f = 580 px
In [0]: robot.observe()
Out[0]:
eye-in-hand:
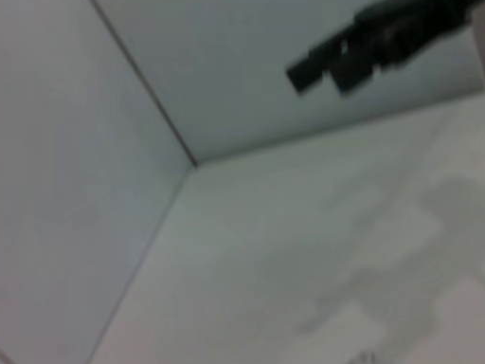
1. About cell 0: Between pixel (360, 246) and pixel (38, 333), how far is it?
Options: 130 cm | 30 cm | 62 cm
30 cm
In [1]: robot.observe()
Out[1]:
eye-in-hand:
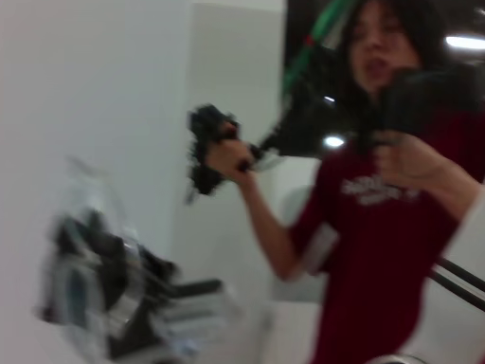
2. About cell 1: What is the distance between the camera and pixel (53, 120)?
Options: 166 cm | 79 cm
79 cm
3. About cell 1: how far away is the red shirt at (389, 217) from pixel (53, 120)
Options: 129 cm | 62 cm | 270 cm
62 cm
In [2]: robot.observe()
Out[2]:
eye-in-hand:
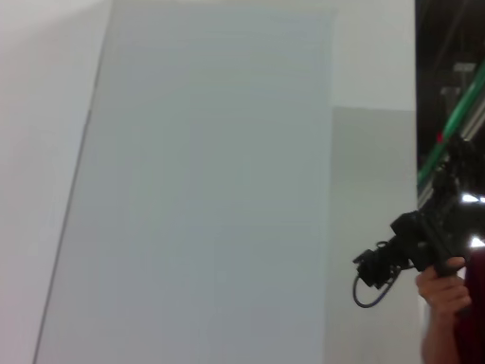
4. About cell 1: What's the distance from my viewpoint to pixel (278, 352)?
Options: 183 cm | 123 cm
183 cm
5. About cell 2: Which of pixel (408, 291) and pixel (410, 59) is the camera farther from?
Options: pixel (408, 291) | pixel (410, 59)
pixel (410, 59)
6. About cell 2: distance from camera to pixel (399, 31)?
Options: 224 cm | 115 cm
224 cm
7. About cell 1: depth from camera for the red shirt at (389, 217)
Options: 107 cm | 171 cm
107 cm
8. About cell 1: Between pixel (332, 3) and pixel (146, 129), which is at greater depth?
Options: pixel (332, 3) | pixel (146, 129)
pixel (332, 3)
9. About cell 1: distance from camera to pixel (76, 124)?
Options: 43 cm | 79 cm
79 cm
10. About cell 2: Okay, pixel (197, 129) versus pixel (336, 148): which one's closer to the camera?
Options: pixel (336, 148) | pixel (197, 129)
pixel (197, 129)
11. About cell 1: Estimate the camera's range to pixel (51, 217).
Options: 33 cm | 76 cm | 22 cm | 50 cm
76 cm
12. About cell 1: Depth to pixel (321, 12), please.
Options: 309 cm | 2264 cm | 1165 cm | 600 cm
600 cm
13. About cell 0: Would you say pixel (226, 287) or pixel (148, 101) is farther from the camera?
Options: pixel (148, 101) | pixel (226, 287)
pixel (148, 101)
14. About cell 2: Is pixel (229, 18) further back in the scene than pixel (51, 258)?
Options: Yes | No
Yes
